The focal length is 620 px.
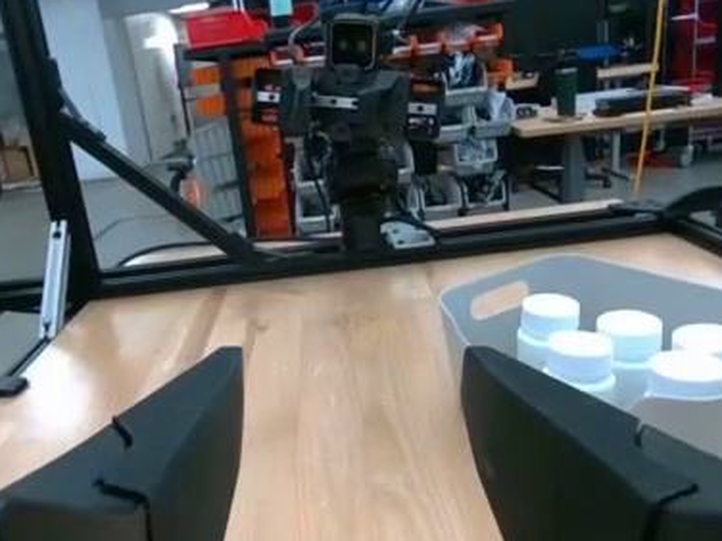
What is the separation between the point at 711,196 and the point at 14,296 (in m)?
0.879

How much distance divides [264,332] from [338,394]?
0.498 feet

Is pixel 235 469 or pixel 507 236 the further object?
pixel 507 236

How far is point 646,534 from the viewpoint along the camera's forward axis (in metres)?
0.062

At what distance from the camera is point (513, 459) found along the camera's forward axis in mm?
88

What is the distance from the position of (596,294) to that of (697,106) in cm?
226.5

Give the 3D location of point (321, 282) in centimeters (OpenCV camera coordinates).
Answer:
(-5.0, 1.5, 75.4)

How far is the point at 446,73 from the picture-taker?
2312 mm

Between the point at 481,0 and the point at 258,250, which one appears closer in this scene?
the point at 258,250

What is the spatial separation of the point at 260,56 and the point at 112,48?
3117 millimetres

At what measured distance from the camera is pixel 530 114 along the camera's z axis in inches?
106.36

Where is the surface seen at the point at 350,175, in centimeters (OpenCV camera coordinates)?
(-1.4, -11.2, 73.4)

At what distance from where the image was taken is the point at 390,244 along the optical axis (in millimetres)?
793

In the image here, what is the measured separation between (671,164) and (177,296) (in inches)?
180.39

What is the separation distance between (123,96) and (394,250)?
5087mm

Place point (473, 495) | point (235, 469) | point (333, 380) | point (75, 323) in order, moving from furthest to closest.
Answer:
1. point (75, 323)
2. point (333, 380)
3. point (473, 495)
4. point (235, 469)

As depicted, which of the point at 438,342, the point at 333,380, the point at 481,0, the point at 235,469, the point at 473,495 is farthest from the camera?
the point at 481,0

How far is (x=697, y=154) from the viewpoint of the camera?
479.4 centimetres

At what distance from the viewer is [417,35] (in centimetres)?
233.9

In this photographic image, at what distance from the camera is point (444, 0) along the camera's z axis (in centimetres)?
227.4

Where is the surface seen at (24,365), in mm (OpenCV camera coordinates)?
(-343, 97, 595)

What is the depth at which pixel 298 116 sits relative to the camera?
58.1 centimetres

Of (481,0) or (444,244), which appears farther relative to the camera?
(481,0)
